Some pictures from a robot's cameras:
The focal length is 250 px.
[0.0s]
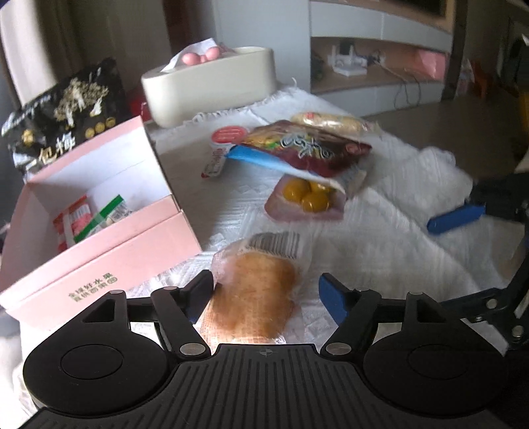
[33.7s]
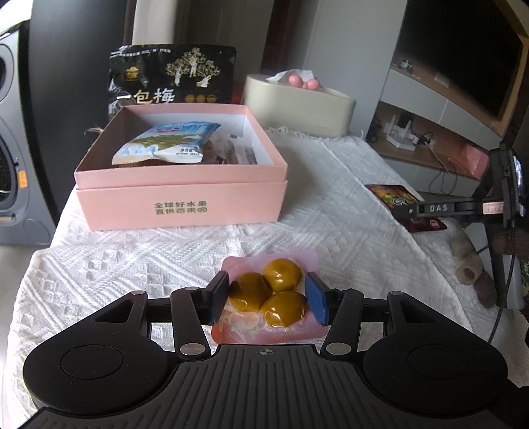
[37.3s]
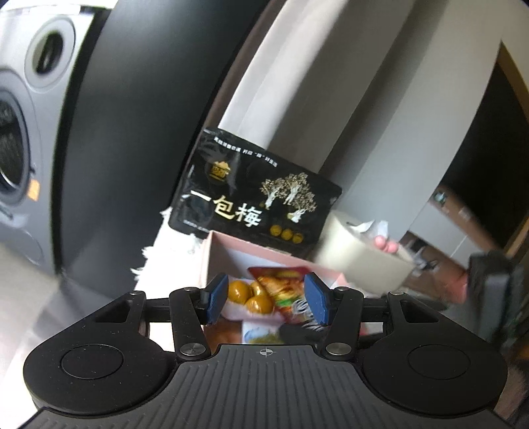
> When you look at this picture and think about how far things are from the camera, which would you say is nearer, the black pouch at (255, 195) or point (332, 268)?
The black pouch at (255, 195).
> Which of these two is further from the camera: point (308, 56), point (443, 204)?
Point (443, 204).
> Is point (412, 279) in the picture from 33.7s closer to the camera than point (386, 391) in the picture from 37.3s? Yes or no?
No.
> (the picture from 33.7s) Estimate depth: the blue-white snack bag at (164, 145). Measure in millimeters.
212 mm.
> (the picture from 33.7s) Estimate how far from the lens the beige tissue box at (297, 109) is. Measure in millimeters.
440 mm.
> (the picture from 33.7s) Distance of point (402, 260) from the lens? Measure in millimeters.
240 mm.
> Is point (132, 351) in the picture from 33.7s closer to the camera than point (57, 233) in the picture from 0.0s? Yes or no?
Yes.
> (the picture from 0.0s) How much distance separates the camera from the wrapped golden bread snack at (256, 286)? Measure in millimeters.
123 mm.
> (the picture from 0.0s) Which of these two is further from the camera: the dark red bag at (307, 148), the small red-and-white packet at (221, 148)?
The small red-and-white packet.
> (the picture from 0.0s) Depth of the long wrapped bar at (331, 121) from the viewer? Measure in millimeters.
312 mm.
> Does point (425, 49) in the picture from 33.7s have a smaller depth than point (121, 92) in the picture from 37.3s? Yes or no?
No.
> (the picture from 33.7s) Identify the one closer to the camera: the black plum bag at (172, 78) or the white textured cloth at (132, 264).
The white textured cloth.
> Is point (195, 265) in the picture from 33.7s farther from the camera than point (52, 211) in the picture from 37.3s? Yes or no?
No.
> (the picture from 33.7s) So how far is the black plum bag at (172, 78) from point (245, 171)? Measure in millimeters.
302 mm.
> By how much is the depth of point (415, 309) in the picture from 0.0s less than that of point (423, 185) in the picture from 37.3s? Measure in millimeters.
958 mm.
